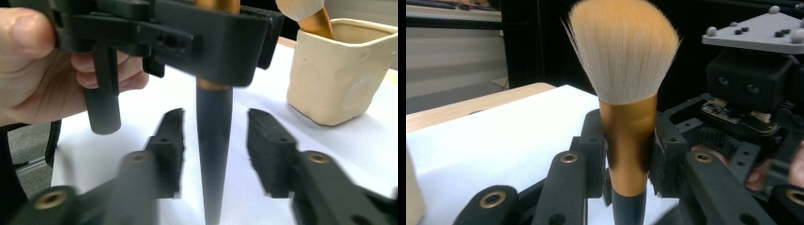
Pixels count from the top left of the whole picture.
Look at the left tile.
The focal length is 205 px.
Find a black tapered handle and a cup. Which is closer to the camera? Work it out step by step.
Black tapered handle: pixel (213, 155), depth ≈ 8.8 cm
Cup: pixel (339, 76), depth ≈ 21.4 cm
Depths: 8.8 < 21.4
Closer: black tapered handle
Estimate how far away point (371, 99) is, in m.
0.250
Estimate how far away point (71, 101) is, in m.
0.162
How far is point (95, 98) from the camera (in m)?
0.149
